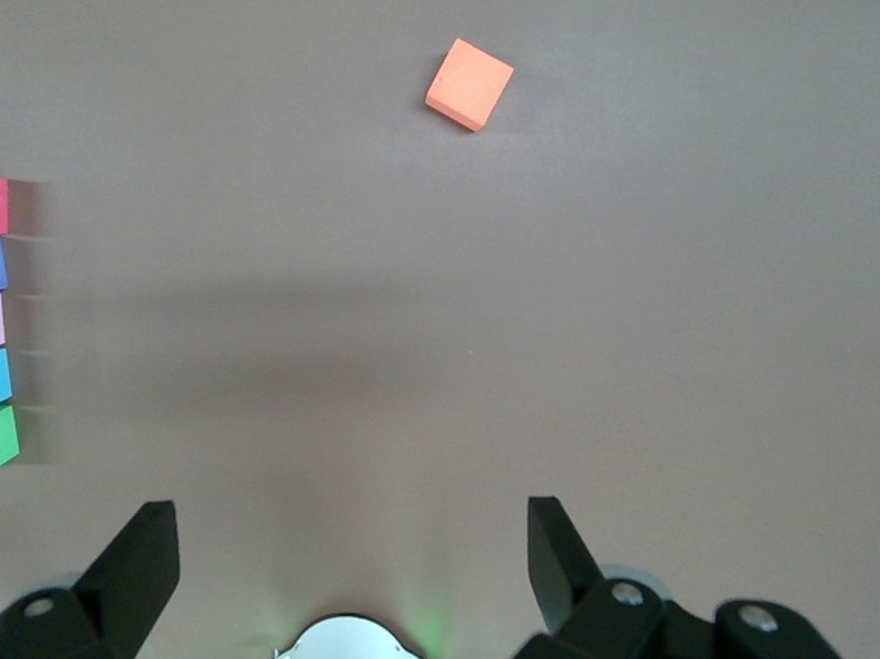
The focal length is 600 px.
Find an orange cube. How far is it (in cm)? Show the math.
Position in the image: (472, 79)
Edge pixels: (450, 117), (485, 52)
Apparent size = √((485 - 450)² + (117 - 52)²) = 74 px
Real size ≈ 6.6 cm
Distance = focal length · real size / apparent size = 600 · 6.6 / 74 = 53.5 cm
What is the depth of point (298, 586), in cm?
72.7
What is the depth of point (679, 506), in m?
0.690
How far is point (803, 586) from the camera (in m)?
0.702
